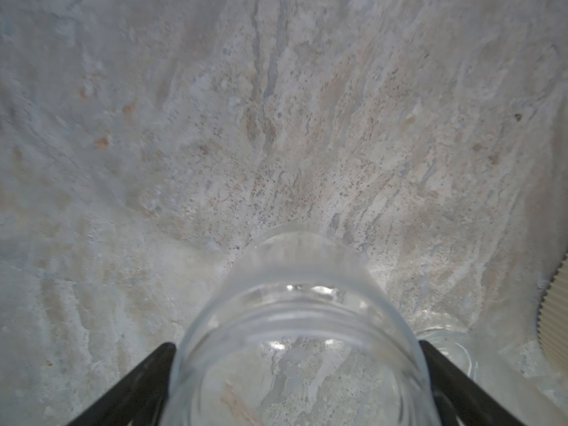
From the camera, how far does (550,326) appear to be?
0.15 metres

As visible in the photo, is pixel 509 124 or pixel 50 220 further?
pixel 50 220

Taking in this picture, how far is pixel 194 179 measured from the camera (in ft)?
0.51

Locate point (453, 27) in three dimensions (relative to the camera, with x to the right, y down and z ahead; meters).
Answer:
(0.097, -0.099, 0.133)

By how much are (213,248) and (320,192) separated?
7.9 centimetres

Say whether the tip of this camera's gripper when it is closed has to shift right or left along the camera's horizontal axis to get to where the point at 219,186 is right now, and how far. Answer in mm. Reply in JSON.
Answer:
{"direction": "left", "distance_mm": 46}

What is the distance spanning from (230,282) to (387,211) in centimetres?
11.4

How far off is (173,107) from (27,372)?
21.9cm

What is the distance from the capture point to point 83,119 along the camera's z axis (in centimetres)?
15.4

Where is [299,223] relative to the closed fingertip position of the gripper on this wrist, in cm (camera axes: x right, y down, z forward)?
(0.6, -4.5, 6.2)

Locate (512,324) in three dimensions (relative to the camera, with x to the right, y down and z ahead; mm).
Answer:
(162, 74, 160)

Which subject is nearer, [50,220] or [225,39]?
[225,39]

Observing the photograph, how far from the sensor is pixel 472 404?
0.06 metres

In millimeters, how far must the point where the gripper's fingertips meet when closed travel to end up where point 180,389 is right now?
42

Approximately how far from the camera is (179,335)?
17.4cm

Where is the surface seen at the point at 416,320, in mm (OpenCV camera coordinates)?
(94, 71, 163)

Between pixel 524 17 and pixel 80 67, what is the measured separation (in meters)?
0.26

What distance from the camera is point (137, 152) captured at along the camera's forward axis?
0.15 m

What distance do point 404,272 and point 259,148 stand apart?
12.3 centimetres

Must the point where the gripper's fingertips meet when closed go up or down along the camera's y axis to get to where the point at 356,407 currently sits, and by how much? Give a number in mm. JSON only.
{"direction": "down", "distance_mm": 87}

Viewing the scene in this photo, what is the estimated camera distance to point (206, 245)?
163 millimetres

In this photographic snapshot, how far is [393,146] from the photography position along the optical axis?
145mm

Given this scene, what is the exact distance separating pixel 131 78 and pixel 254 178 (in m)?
0.09

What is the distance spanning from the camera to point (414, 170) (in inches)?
5.79
